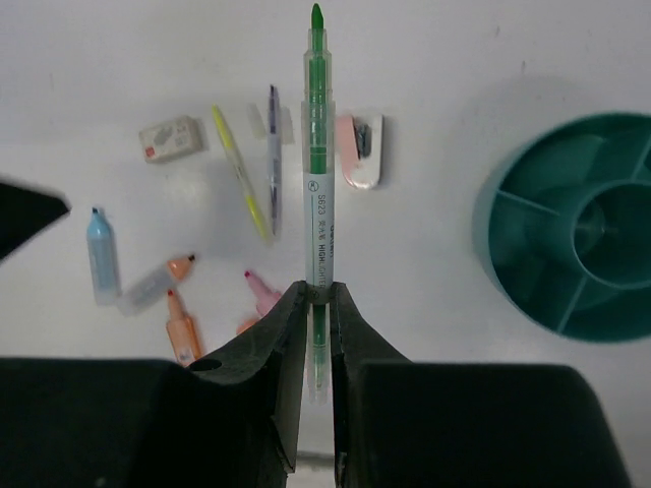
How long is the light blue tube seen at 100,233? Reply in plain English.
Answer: About 4.0 in, I think.
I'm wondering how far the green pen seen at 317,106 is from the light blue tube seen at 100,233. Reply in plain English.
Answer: Straight line: 15.0 in.
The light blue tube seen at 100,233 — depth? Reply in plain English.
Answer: It's about 16.0 in away.
